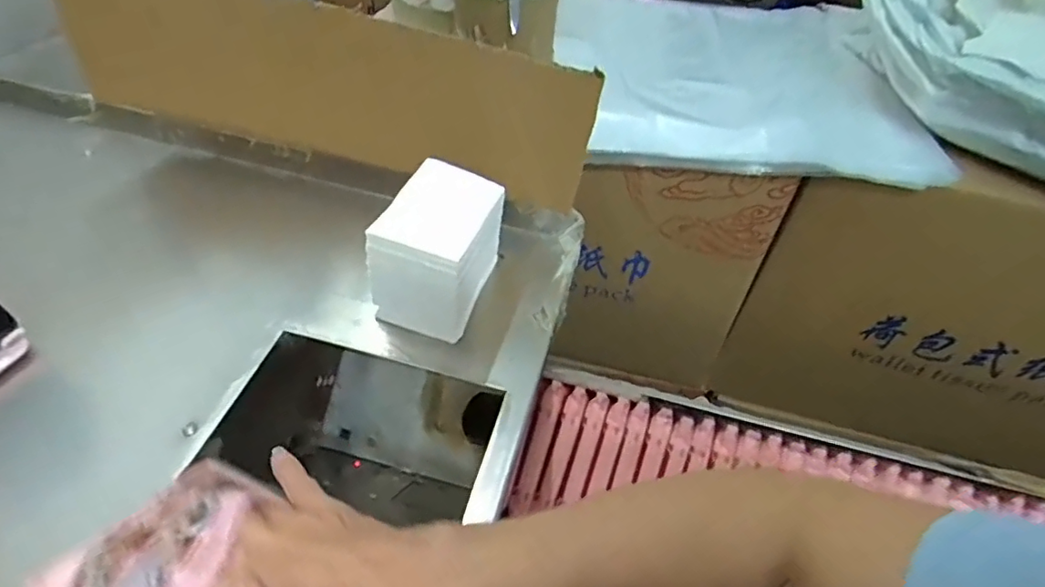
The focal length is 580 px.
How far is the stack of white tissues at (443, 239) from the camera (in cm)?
44.2
